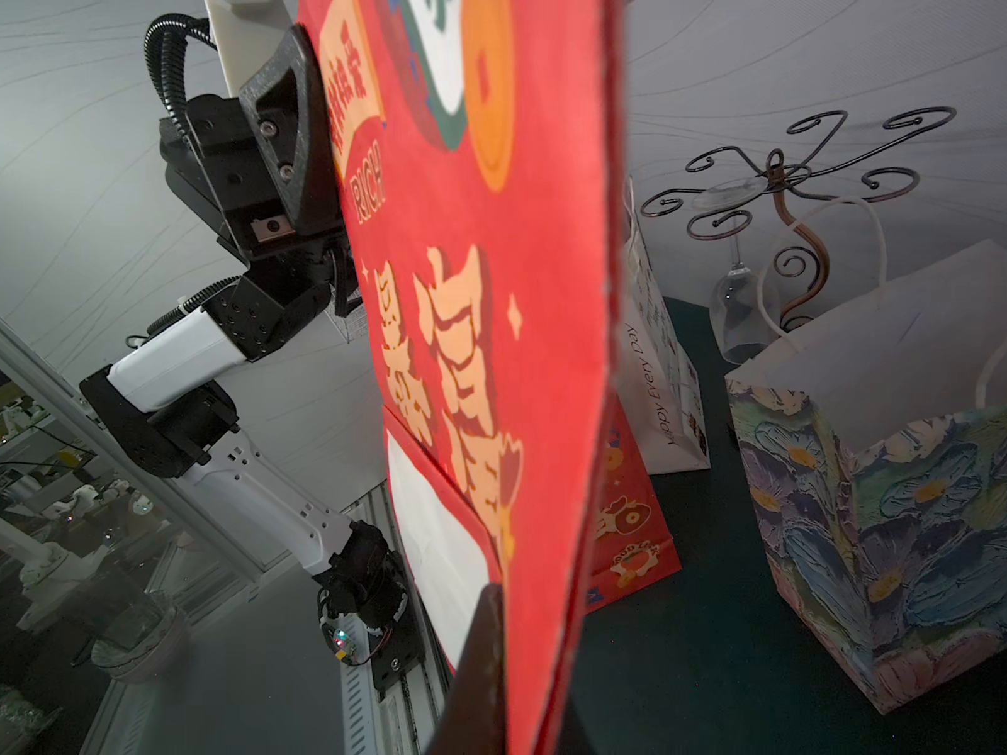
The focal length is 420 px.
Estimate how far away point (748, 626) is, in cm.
42.7
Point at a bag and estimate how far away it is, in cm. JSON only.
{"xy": [917, 457], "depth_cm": 23.3}
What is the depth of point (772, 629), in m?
0.41
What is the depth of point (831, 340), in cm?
32.6
